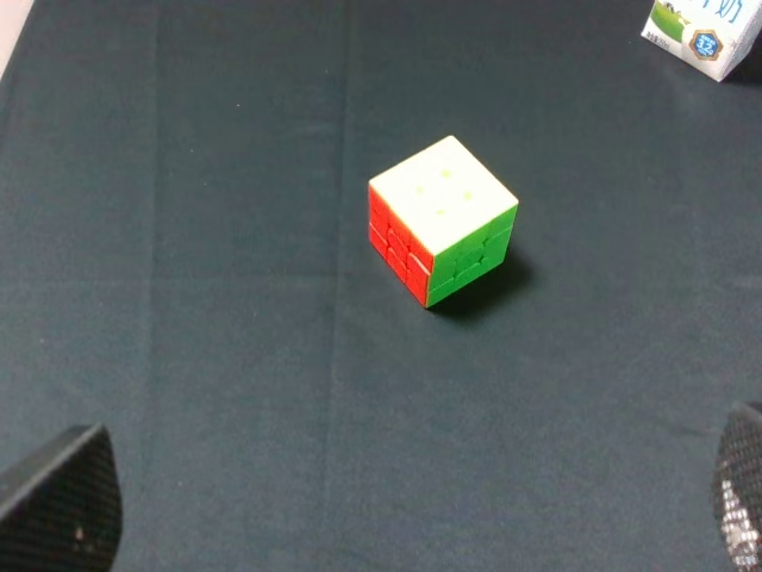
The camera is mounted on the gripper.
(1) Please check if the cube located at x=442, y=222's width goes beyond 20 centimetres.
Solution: No
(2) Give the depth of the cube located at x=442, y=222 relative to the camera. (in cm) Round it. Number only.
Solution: 36
